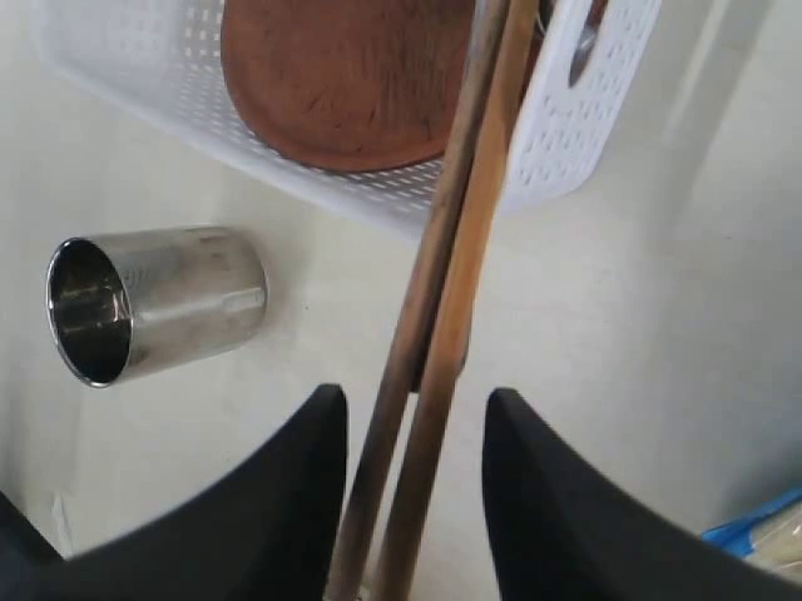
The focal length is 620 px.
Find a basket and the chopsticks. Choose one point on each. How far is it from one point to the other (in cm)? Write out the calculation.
Basket: at (577, 113), depth ≈ 17.2 cm
Chopsticks: at (458, 251), depth ≈ 14.0 cm
Gap in the image plane ≈ 5.3 cm
Depth gap = 17.2 − 14.0 = 3.2 cm
Total distance = √(gap in the image plane² + depth gap²) = √(5.3² + 3.2²) = 6.2 cm
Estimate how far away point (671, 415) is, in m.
0.215
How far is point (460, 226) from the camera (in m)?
0.142
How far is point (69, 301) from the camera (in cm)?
29.0
